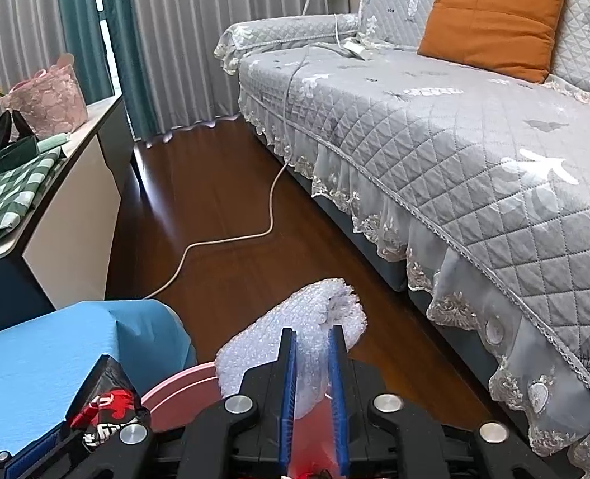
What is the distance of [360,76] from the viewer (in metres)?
0.69

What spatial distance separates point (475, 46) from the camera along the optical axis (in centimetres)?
78.0

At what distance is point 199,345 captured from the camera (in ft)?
2.15

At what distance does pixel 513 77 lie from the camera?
70.5cm

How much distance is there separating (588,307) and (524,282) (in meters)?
0.08

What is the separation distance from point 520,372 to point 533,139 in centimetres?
28.2

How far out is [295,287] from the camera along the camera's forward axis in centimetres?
77.1

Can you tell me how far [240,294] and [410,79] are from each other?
0.60 meters

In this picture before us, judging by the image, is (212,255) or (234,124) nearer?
(212,255)

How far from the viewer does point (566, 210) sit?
24.6cm

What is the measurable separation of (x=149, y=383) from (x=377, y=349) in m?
0.43

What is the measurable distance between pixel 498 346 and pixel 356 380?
0.40m

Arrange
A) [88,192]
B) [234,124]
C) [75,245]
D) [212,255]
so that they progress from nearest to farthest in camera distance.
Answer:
[75,245] → [88,192] → [212,255] → [234,124]

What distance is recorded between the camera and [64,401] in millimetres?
237

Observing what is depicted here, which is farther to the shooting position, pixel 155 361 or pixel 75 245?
pixel 75 245

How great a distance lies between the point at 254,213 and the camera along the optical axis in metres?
1.05

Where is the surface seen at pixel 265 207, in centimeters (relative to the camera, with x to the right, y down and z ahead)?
(-9.1, -10.2, 107.7)

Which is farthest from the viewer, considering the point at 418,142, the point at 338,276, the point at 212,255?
the point at 212,255

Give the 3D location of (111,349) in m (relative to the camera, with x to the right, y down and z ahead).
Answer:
(-0.180, 0.105, 0.289)

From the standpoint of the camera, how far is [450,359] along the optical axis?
56.7 centimetres

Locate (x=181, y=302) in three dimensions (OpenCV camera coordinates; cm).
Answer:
(-26.7, 14.4, 76.5)

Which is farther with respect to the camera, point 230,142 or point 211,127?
point 211,127

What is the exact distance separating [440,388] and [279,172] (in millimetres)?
958
